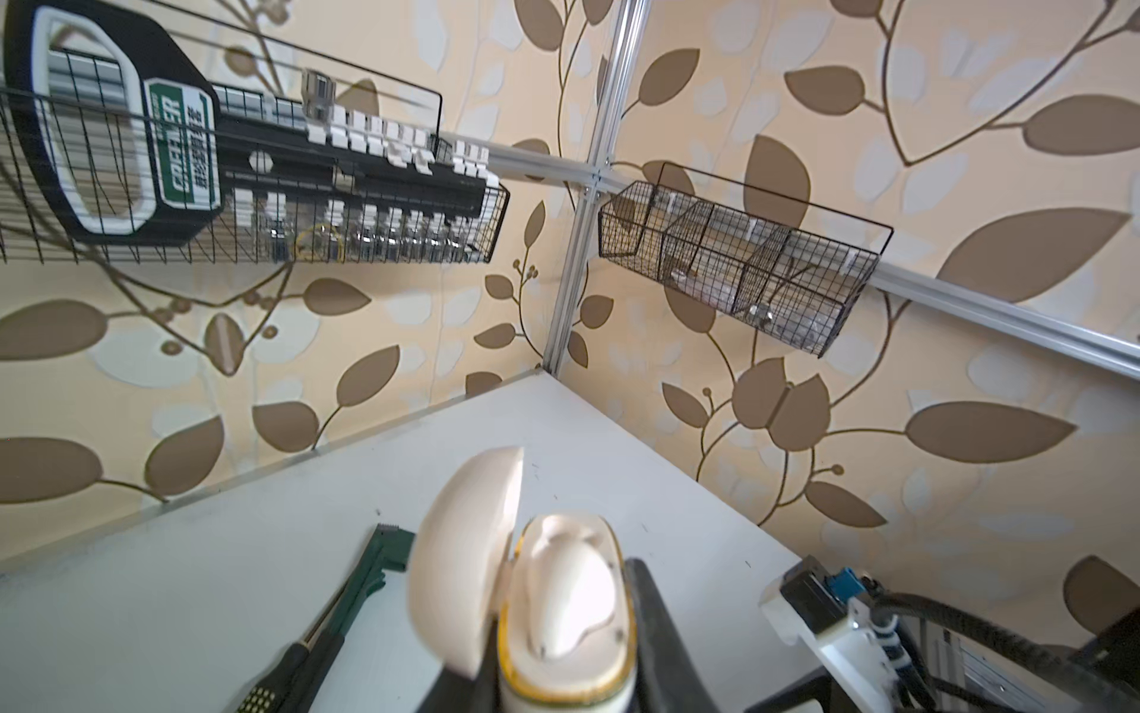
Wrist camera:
**Question:** Is the measured width of the lid at <461, 548> above 3.2 centimetres? Write 1 for yes and 0 for no.
**Answer:** 0

**Question:** In the camera's frame, what displacement brings the cream-white charging case at <556, 598> to where the lid at <461, 548> is? Give left/right, up/down and forward/back.
**Answer:** left by 1.7 centimetres, up by 0.4 centimetres, forward by 0.7 centimetres

